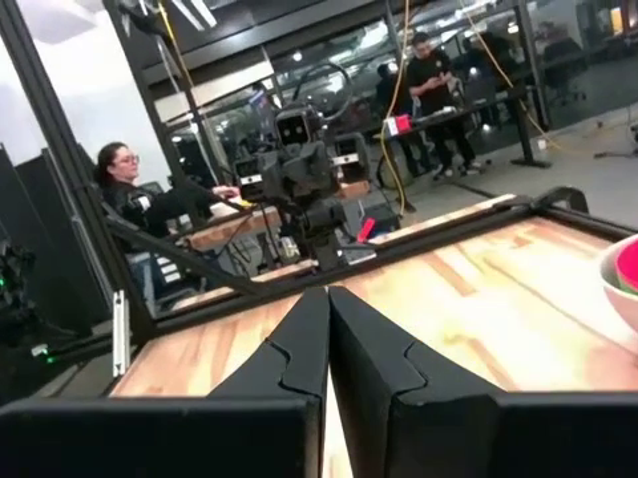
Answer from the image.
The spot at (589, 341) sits 411 mm from the camera.
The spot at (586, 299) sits 478 mm from the camera.
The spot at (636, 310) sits 336 mm from the camera.
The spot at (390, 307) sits 612 mm from the camera.
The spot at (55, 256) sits 3595 mm from the camera.
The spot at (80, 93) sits 3249 mm from the camera.
